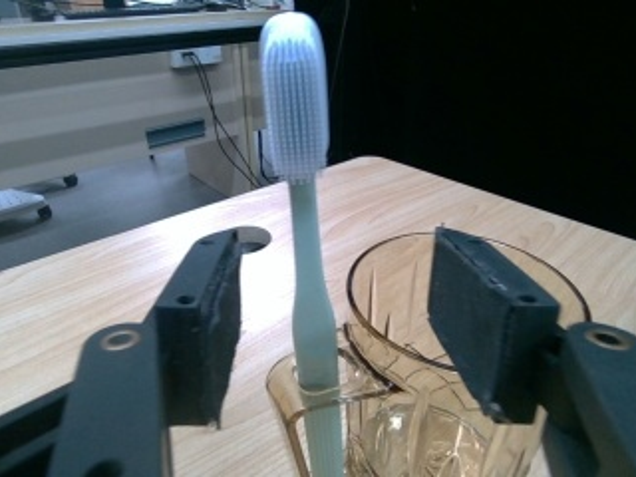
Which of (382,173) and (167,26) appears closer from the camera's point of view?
(382,173)

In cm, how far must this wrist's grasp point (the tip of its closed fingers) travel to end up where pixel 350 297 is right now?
3.3

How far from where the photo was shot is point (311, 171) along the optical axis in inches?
3.47

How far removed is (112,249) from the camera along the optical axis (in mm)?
363

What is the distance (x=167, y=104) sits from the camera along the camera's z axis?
1.378 metres

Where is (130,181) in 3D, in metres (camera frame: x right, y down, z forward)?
(-0.904, -0.273, 2.021)

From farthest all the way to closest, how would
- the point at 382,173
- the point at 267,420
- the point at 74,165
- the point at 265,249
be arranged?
the point at 74,165 → the point at 382,173 → the point at 265,249 → the point at 267,420

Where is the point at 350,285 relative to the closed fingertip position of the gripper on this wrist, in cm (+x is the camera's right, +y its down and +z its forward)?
(0.8, 0.9, 3.6)

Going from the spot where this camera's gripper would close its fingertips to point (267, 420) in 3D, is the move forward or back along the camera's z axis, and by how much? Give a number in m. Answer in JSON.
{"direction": "forward", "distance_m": 0.105}

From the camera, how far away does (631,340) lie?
6.6 cm

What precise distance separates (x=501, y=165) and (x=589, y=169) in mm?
201

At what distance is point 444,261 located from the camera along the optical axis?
0.097 meters

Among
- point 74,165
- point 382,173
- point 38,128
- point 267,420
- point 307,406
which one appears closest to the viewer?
point 307,406

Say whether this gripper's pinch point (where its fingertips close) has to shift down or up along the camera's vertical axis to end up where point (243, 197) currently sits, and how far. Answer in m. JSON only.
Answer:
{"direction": "up", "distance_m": 0.051}

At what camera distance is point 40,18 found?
4.134 feet

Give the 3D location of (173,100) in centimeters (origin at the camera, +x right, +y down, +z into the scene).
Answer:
(-47.3, -45.3, 138.6)

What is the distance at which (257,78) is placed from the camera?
154.1 cm

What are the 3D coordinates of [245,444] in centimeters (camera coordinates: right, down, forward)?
(-3.5, 10.0, 20.7)

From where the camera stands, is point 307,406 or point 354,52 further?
point 354,52

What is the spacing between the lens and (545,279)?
6.16 inches

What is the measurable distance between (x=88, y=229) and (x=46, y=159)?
1.479 feet

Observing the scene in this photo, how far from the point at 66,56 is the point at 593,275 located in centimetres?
104.1

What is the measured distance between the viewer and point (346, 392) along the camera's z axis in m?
0.130

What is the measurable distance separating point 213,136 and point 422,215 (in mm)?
1262

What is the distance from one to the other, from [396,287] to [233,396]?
0.112 m

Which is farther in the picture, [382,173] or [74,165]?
[74,165]

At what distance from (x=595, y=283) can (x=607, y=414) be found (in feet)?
1.027
